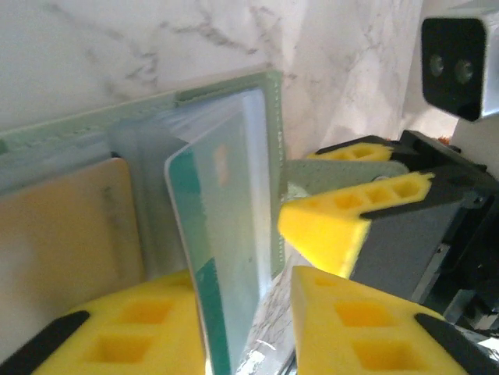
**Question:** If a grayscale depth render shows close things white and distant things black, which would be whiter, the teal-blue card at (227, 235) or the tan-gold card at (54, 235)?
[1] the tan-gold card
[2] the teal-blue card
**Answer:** 1

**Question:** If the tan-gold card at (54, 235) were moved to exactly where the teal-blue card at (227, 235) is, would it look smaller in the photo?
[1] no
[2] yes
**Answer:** 2

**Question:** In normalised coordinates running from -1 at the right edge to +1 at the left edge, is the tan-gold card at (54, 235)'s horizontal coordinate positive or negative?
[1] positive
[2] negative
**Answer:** 1

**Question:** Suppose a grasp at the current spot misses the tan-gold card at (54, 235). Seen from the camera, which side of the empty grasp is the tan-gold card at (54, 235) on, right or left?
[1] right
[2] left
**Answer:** 2

